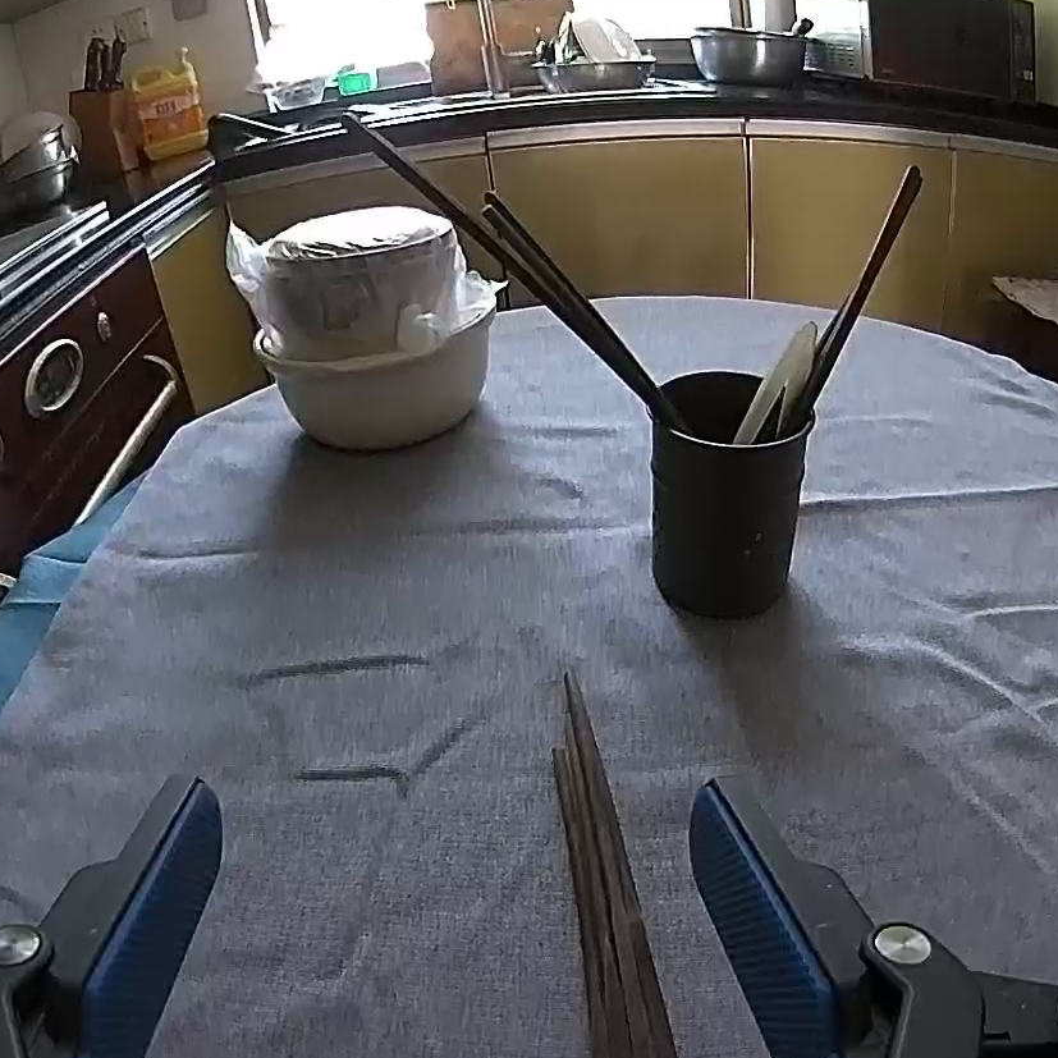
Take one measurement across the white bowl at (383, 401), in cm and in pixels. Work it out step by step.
True size ≈ 15.0 cm
Opposite edges: (282, 400), (486, 369)
Size in pixels = √((486 - 282)² + (400 - 369)²) = 206 px
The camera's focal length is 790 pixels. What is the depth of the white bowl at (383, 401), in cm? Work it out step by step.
Distance = focal length · true size / size in pixels = 790 · 15.0 / 206 = 57.5 cm
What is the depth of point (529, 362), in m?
0.663
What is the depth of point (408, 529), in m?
0.487
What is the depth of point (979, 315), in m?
1.216
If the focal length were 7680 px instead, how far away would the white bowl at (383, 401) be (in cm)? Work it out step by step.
Distance = focal length · true size / size in pixels = 7680 · 15.0 / 206 = 559.2 cm
